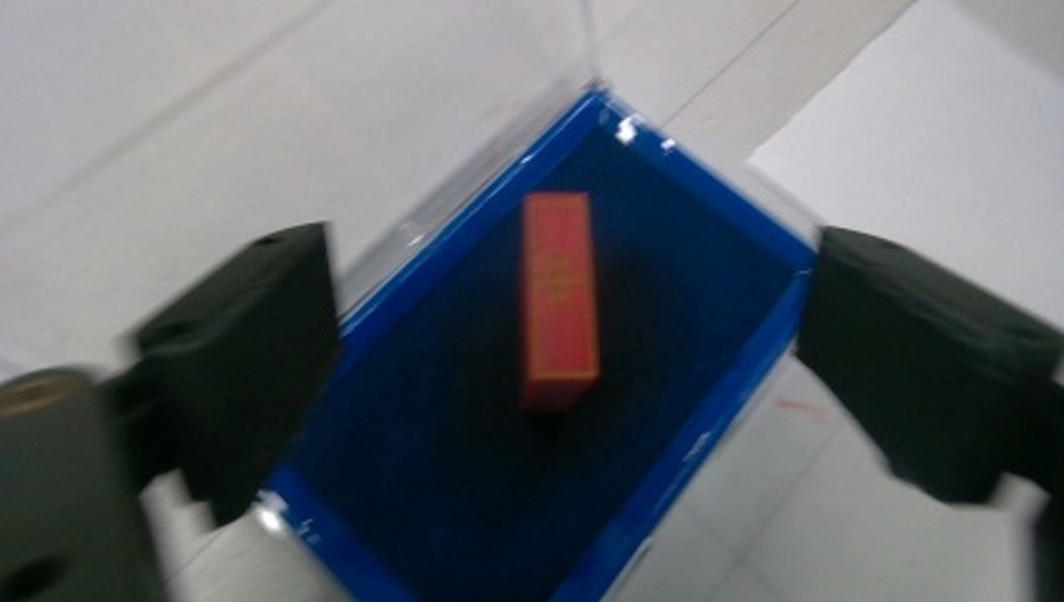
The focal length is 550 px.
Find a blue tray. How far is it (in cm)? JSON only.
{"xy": [460, 500], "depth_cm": 11.8}
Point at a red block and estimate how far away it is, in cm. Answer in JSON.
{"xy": [560, 262], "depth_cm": 10.2}
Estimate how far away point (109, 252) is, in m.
0.147
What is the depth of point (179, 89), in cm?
16.4
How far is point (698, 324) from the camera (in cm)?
13.3
